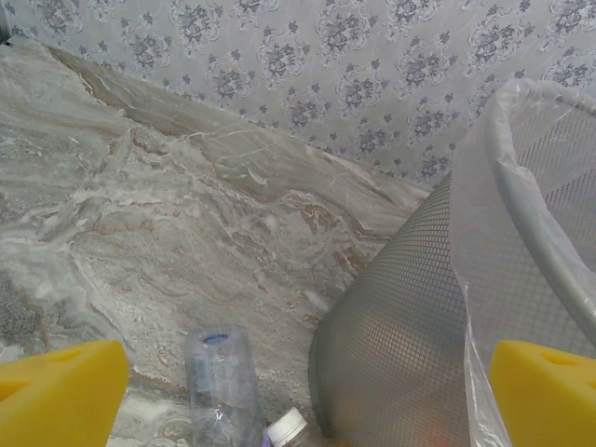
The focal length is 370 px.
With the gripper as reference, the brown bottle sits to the left.
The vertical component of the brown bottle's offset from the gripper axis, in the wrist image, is 7.7 inches down.
